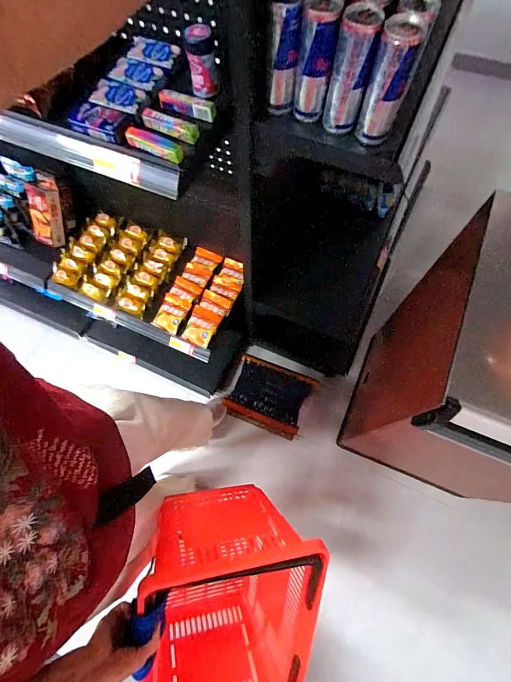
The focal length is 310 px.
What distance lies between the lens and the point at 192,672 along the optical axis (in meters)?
0.655

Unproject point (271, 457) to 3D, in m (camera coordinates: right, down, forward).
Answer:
(0.068, 0.509, 1.295)

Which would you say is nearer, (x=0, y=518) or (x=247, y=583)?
(x=0, y=518)

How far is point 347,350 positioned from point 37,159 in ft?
4.509

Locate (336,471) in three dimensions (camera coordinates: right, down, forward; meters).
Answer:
(0.330, 0.546, 1.233)

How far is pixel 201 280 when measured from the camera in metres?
1.137

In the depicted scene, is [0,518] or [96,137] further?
[96,137]

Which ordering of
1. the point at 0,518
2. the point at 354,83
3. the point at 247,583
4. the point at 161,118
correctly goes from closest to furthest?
the point at 0,518 → the point at 354,83 → the point at 161,118 → the point at 247,583

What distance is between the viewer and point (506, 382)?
2.386ft

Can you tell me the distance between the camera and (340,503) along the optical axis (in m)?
1.205

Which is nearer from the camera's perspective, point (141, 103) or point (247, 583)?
point (141, 103)

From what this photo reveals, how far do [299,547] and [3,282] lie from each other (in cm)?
155.9

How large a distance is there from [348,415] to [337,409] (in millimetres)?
55

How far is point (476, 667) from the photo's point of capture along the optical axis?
1.059 metres

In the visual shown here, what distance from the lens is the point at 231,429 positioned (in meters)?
1.343

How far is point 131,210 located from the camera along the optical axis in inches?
47.51

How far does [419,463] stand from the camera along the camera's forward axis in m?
1.203

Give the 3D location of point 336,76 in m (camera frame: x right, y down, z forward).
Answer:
(0.117, -0.383, 0.494)

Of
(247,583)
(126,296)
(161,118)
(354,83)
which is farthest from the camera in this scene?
(126,296)

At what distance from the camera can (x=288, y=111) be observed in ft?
1.889

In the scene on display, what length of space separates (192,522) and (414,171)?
1.464m

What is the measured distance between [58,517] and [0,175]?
1370 mm

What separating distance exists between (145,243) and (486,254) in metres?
1.103
